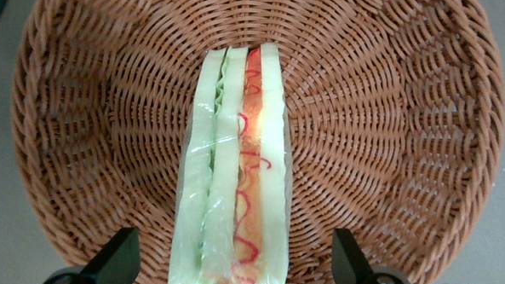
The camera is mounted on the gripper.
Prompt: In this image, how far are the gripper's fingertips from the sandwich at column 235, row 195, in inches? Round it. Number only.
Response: 1

